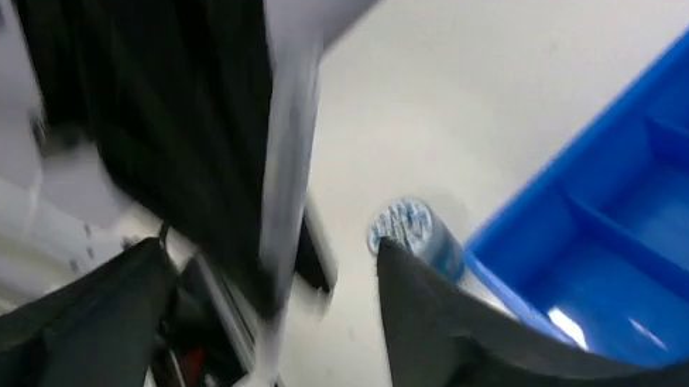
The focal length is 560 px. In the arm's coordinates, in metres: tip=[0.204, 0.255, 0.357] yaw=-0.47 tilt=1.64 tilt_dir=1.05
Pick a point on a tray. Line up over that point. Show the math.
Tray: at (609, 253)
Where the gripper would land: (268, 250)
Gap right in the picture ≈ 0.082 m
Gap up in the picture ≈ 0.167 m
Picture right, in the arm's axes = (cos(yaw), sin(yaw)) = (cos(-0.47), sin(-0.47)) = (0.892, -0.453)
Picture up, in the arm's axes = (-sin(yaw), cos(yaw)) = (0.453, 0.892)
Move = gap right * picture right + gap up * picture up = 0.082 * (0.892, -0.453) + 0.167 * (0.453, 0.892) = (0.149, 0.112) m
Target = tip + move = (0.204, 0.255) + (0.149, 0.112) = (0.353, 0.367) m
Length of the move = sqrt(0.149^2 + 0.112^2) = 0.186 m
Already lined up (within 0.02 m)? 0.186 >= 0.02, so no
